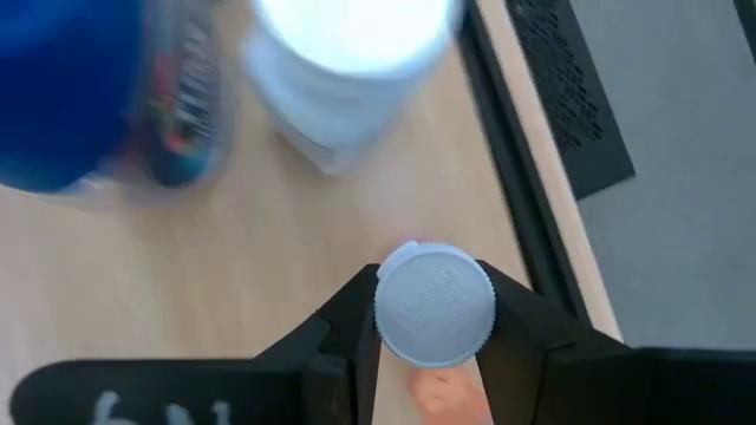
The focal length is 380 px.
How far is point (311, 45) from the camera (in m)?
0.069
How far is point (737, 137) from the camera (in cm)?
122.3
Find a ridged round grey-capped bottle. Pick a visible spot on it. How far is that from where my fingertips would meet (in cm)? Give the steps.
Where the fingertips would meet: pixel (418, 279), depth ≈ 10.9 cm
Ridged round grey-capped bottle: pixel (434, 306), depth ≈ 8.3 cm
Ahead = object depth - fingertip depth = 8.3 - 10.9 = -2.6 cm
Right of the fingertips ≈ 0.1 cm
Down from the fingertips ≈ 0.2 cm
Total distance = √(ahead² + right² + down²) = √((-2.6)² + 0.1² + 0.2²) = 2.6 cm
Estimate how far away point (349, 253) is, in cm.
15.3
